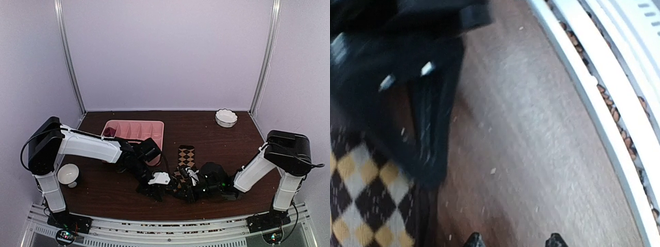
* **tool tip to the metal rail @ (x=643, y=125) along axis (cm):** 8
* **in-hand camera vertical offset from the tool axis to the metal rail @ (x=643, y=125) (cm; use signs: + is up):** 2
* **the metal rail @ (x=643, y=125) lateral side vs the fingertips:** right
